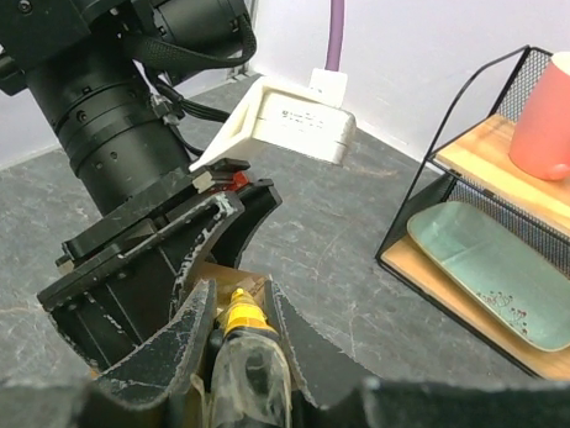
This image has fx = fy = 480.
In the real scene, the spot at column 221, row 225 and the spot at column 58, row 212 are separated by 444 millimeters, point to point.
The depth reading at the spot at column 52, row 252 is 518 millimeters.
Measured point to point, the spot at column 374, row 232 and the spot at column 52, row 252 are 401 millimeters apart.
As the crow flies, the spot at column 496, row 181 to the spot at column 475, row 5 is 326 millimeters.
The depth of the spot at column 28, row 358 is 423 millimeters.
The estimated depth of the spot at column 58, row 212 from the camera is 564 millimeters.
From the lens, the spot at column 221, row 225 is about 197 millimeters away.
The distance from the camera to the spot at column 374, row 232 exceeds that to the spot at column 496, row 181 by 168 millimeters.
